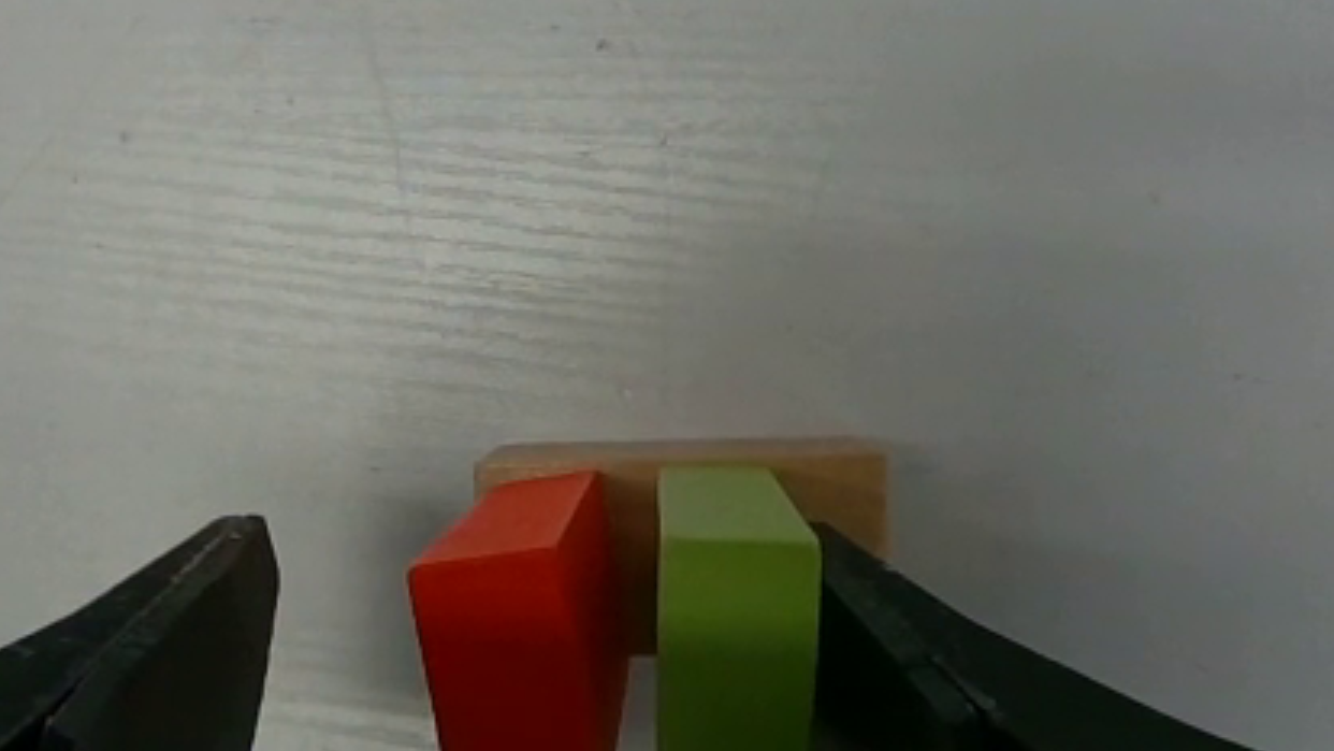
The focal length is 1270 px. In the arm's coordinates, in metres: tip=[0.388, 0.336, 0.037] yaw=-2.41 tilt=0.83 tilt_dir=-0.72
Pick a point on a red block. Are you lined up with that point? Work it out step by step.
Red block: pixel (526, 649)
Spot straight below the gripper: (514, 549)
Offset right in the picture ≈ 0.008 m
Offset up in the picture ≈ 0.000 m
Picture right, in the arm's axes = (cos(yaw), sin(yaw)) = (cos(-2.41), sin(-2.41)) = (-0.744, -0.668)
Picture up, in the arm's axes = (-sin(yaw), cos(yaw)) = (0.668, -0.744)
Move = offset right × picture right + offset up × picture up = 0.008 × (-0.744, -0.668) + 0.000 × (0.668, -0.744) = (-0.006, -0.005) m
Target = tip + move = (0.388, 0.336) + (-0.006, -0.005) = (0.382, 0.331) m
Length of the move = √((-0.006)² + (-0.005)²) = 0.008 m
Lined up (within 0.02 m)? 0.008 < 0.02, so yes
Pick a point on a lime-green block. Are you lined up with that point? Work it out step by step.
Lime-green block: pixel (742, 717)
Spot straight below the gripper: (514, 549)
Offset right in the picture ≈ 0.026 m
Offset up in the picture ≈ -0.006 m
Picture right, in the arm's axes = (cos(yaw), sin(yaw)) = (cos(-2.41), sin(-2.41)) = (-0.744, -0.668)
Picture up, in the arm's axes = (-sin(yaw), cos(yaw)) = (0.668, -0.744)
Move = offset right × picture right + offset up × picture up = 0.026 × (-0.744, -0.668) + (-0.006) × (0.668, -0.744) = (-0.023, -0.013) m
Target = tip + move = (0.388, 0.336) + (-0.023, -0.013) = (0.365, 0.323) m
Length of the move = √((-0.023)² + (-0.013)²) = 0.026 m
Lined up (within 0.02 m)? 0.026 ≥ 0.02, so no
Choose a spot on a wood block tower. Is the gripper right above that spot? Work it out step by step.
Wood block tower: pixel (742, 575)
Spot straight below the gripper: (514, 549)
Offset right in the picture ≈ 0.025 m
Offset up in the picture ≈ 0.006 m (measured in the arm's xy plane; from this camera angle, the point appears below the landing spot)
Picture right, in the arm's axes = (cos(yaw), sin(yaw)) = (cos(-2.41), sin(-2.41)) = (-0.744, -0.668)
Picture up, in the arm's axes = (-sin(yaw), cos(yaw)) = (0.668, -0.744)
Move = offset right × picture right + offset up × picture up = 0.025 × (-0.744, -0.668) + 0.006 × (0.668, -0.744) = (-0.015, -0.021) m
Target = tip + move = (0.388, 0.336) + (-0.015, -0.021) = (0.373, 0.315) m
Length of the move = √((-0.015)² + (-0.021)²) = 0.026 m
Lined up (within 0.02 m)? 0.026 ≥ 0.02, so no
